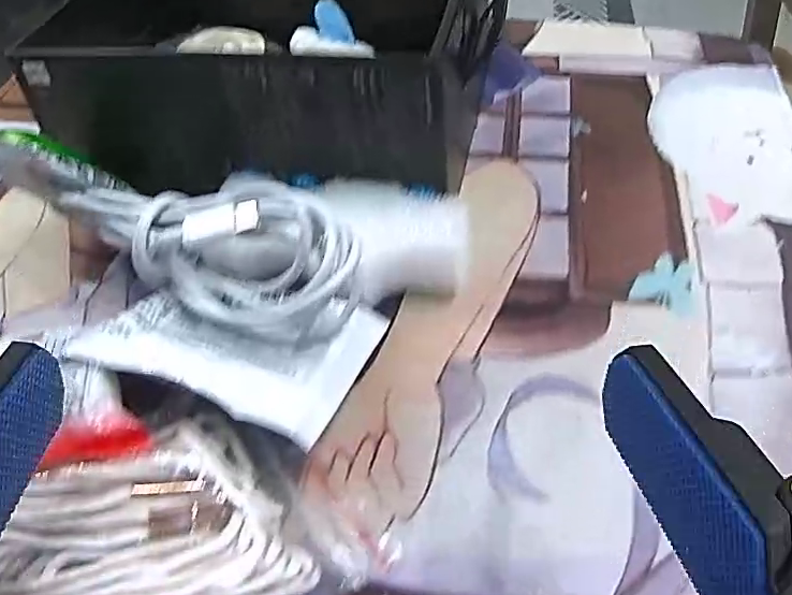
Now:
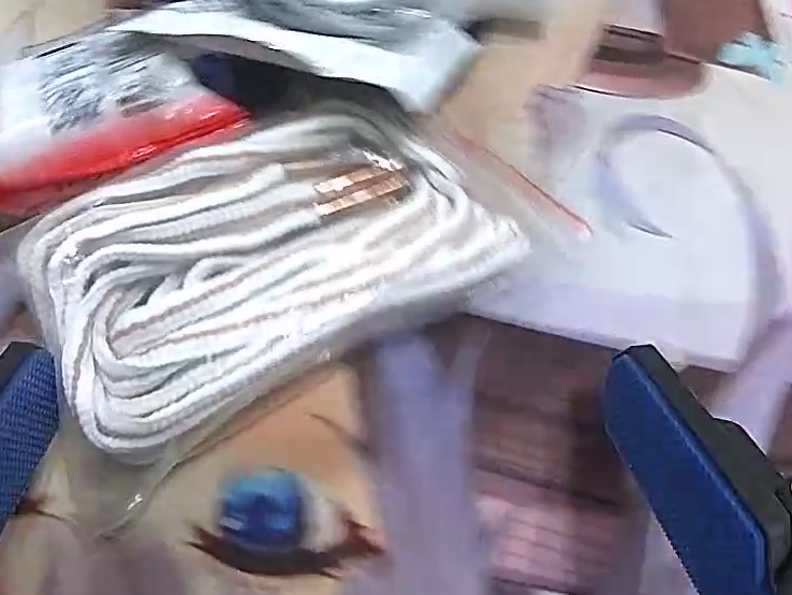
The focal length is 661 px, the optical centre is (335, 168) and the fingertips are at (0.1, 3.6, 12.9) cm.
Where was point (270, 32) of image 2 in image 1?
[194, 355]
